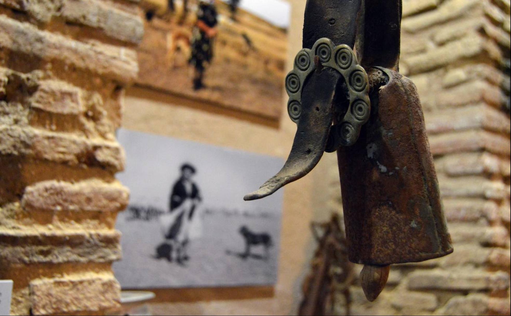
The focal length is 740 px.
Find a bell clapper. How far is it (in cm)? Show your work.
Pixel: (373, 280)
Opposite edges: (368, 300), (378, 265)
Size in pixels = √((378 − 368)² + (300 − 265)²) = 36 px
Actual size ≈ 3.9 cm
Depth = focal length × actual size ÷ size in pixels = 740 × 3.9 ÷ 36 = 80.2 cm
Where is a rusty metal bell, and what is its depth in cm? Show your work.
Pixel: (392, 184)
Opposite edges: (389, 70), (394, 262)
Size in pixels = √((394 − 389)² + (262 − 70)²) = 192 px
Actual size ≈ 20.5 cm
Depth = focal length × actual size ÷ size in pixels = 740 × 20.5 ÷ 192 = 79.0 cm
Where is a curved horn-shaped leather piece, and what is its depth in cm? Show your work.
Pixel: (306, 131)
Opposite edges: (267, 196), (335, 71)
Size in pixels = √((335 − 267)² + (196 − 71)²) = 142 px
Actual size ≈ 14.8 cm
Depth = focal length × actual size ÷ size in pixels = 740 × 14.8 ÷ 142 = 77.1 cm
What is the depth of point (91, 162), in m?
1.036
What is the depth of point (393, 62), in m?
0.845
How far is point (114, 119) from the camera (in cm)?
108.6
